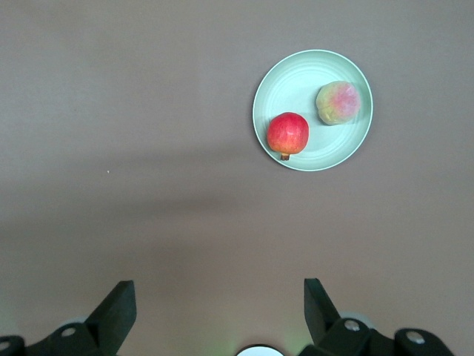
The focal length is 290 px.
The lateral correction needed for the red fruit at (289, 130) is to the right.
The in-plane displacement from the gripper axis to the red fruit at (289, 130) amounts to 0.102 meters to the right and 0.105 meters up.
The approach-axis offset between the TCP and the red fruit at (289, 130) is 0.352 meters.
